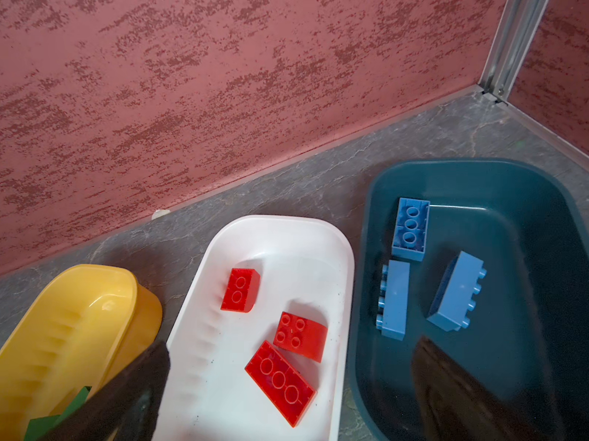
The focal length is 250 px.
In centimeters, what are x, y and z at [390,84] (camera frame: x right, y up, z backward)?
(15.1, 20.2, -39.3)

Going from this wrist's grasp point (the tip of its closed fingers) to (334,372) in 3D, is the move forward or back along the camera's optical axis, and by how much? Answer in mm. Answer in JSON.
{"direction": "forward", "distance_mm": 148}

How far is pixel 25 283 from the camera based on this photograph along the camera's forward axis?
1.406 feet

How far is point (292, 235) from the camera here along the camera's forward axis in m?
0.289

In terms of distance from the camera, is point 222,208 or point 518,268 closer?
point 518,268

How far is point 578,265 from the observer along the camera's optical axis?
0.195 metres

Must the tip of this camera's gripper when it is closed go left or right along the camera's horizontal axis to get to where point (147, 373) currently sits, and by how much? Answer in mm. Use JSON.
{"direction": "left", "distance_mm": 45}

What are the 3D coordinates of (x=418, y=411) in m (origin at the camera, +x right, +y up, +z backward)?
(0.103, -0.149, -0.214)

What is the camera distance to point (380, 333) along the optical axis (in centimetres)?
24.9

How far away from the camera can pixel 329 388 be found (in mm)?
238

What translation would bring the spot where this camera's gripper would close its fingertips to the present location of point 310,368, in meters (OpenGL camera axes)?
(0.019, -0.089, -0.155)

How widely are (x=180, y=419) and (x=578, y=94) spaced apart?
1.963 ft

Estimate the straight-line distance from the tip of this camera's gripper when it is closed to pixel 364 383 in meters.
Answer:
0.147

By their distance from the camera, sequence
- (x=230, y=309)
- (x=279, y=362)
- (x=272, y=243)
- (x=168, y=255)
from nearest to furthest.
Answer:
(x=279, y=362) < (x=230, y=309) < (x=272, y=243) < (x=168, y=255)

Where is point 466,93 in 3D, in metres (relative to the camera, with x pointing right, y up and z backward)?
(0.286, 0.200, -0.419)

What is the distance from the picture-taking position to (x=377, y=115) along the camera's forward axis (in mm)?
431

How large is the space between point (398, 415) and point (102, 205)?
1.657ft

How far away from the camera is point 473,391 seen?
0.229ft

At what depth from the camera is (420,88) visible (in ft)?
1.363

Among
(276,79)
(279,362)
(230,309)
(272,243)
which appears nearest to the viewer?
(279,362)

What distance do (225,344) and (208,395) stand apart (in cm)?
4.6

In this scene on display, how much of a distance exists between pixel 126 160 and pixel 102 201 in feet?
0.344

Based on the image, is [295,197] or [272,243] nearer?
[272,243]

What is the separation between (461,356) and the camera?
0.227 m

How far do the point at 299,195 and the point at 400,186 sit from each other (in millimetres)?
144

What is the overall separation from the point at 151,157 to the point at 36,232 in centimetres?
27.2

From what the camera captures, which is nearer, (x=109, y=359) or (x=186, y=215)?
(x=109, y=359)
